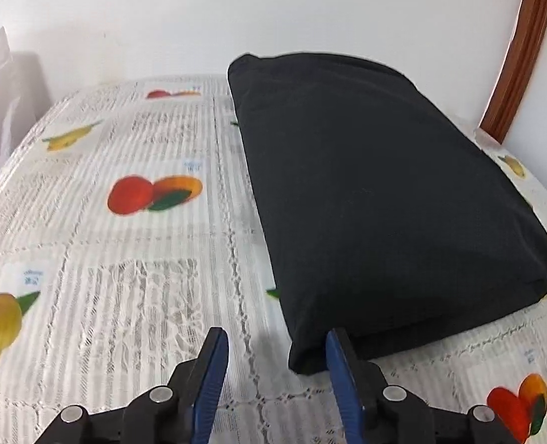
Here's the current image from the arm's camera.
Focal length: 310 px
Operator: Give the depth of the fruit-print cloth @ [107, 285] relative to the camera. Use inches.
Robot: ~6.8 inches
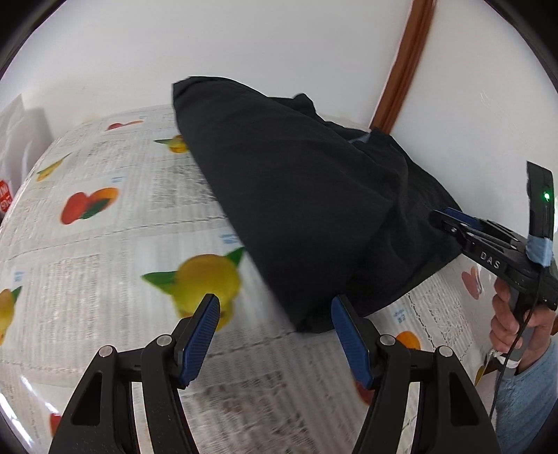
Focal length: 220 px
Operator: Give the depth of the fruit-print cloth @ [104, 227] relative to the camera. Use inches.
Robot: ~5.7 inches
